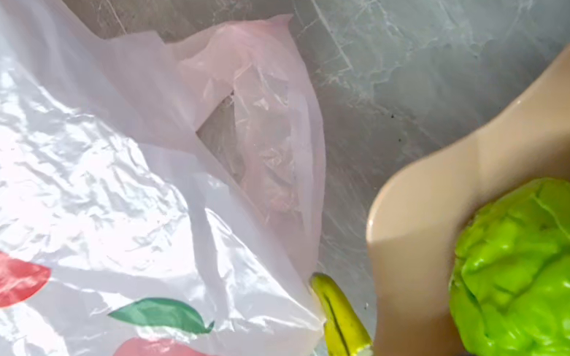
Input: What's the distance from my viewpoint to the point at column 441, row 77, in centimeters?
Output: 25.2 cm.
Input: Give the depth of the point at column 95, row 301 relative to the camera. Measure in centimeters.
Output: 17.1 cm.
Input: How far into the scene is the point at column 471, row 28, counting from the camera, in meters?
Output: 0.246 m.
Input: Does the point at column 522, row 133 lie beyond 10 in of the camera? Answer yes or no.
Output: No.
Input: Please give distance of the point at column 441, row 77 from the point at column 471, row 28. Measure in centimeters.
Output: 2.5 cm.
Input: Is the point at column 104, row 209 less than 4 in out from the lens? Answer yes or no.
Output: No.
